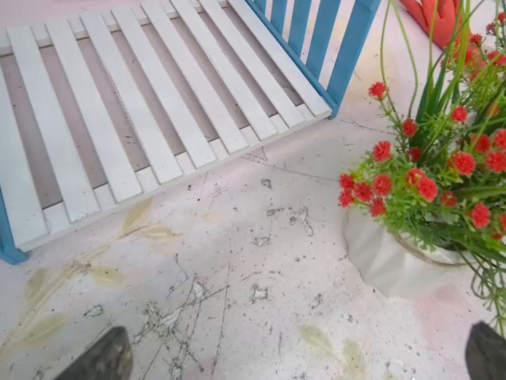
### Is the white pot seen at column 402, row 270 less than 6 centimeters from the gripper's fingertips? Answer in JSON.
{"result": false}

